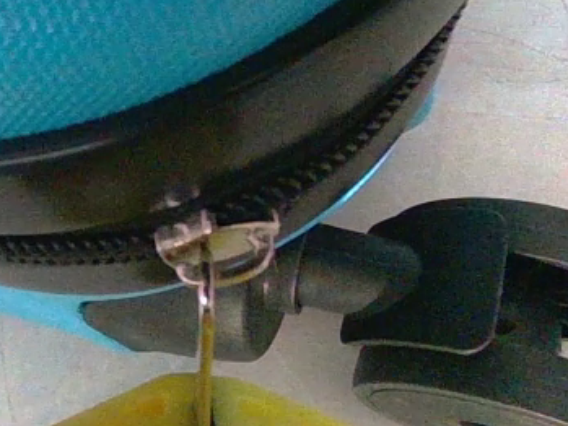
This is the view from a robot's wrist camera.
Which one is more in the foreground, pixel column 420, row 252 or pixel column 497, row 30?
Answer: pixel column 420, row 252
Which one is more in the foreground, pixel column 464, row 181 or pixel column 518, row 317?
Answer: pixel column 518, row 317
Camera distance of pixel column 319, row 267, in cm? Roughly is fine.
Answer: about 12 centimeters
How far are pixel column 485, row 384 and pixel column 518, row 317 from each other, in cm? Roughly is fine.
Answer: about 2 centimeters
Give me the range from the camera to pixel column 285, row 267. Answer in cm. Roughly is fine.
Answer: about 12 centimeters
What depth does the camera see pixel column 485, row 384 at, in cm? Roughly is fine.
Answer: about 12 centimeters
